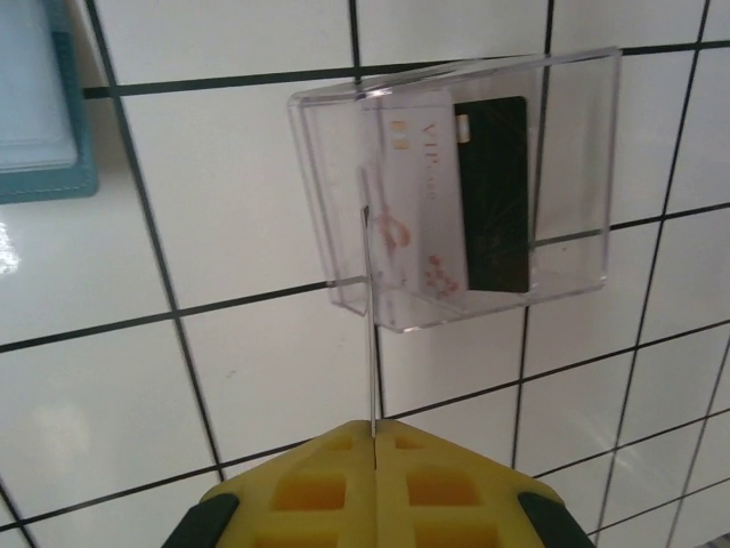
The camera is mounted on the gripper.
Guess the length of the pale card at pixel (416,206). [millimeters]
91mm
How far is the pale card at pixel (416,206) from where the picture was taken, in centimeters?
19.4cm
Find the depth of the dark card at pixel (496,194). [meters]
0.191m
